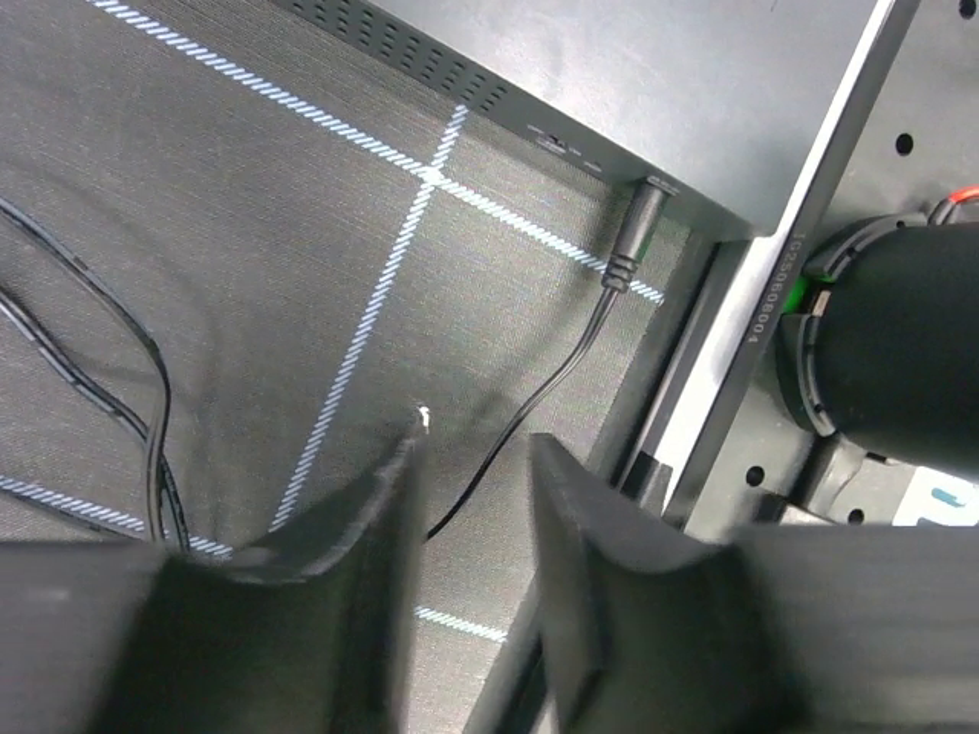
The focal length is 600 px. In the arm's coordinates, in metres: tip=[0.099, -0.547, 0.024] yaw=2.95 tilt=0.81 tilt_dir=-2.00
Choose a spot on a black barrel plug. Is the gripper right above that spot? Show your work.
Black barrel plug: pixel (635, 230)
Where the gripper would land: (470, 436)
Error right in the picture ≈ 0.035 m
Error up in the picture ≈ 0.052 m
Picture right, in the arm's axes = (cos(yaw), sin(yaw)) = (cos(2.95), sin(2.95)) = (-0.982, 0.190)
Picture up, in the arm's axes = (-sin(yaw), cos(yaw)) = (-0.190, -0.982)
Move = error right × picture right + error up × picture up = 0.035 × (-0.982, 0.190) + 0.052 × (-0.190, -0.982) = (-0.044, -0.044) m
New position = tip + move = (0.099, -0.547) + (-0.044, -0.044) = (0.055, -0.591) m
Distance to move = √((-0.044)² + (-0.044)²) = 0.062 m
Lined up (within 0.02 m)? 0.062 ≥ 0.02, so no
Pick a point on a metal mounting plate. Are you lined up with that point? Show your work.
Metal mounting plate: pixel (891, 178)
Where the gripper would land: (470, 436)
Error right in the picture ≈ 0.116 m
Error up in the picture ≈ 0.069 m
Picture right, in the arm's axes = (cos(yaw), sin(yaw)) = (cos(2.95), sin(2.95)) = (-0.982, 0.190)
Picture up, in the arm's axes = (-sin(yaw), cos(yaw)) = (-0.190, -0.982)
Move = error right × picture right + error up × picture up = 0.116 × (-0.982, 0.190) + 0.069 × (-0.190, -0.982) = (-0.127, -0.046) m
New position = tip + move = (0.099, -0.547) + (-0.127, -0.046) = (-0.028, -0.593) m
Distance to move = √((-0.127)² + (-0.046)²) = 0.135 m
Lined up (within 0.02 m)? 0.135 ≥ 0.02, so no
